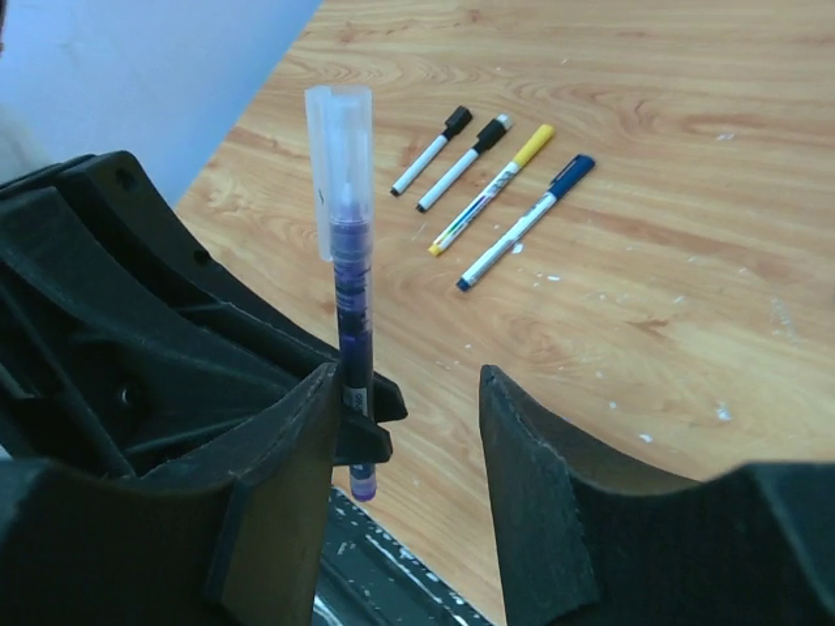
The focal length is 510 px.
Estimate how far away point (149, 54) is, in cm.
63.2
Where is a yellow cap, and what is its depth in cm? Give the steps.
Position in the image: (540, 137)
Endpoints: (516, 163), (551, 126)
Size in pixels = sqrt((551 - 516)**2 + (163 - 126)**2) = 51 px
Actual size ~ 4.1 cm
Distance = focal length * actual size / size in pixels = 510 * 4.1 / 51 = 41.0 cm
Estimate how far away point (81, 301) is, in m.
0.126
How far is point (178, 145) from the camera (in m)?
0.695
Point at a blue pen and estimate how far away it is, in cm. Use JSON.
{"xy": [337, 110], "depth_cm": 10.6}
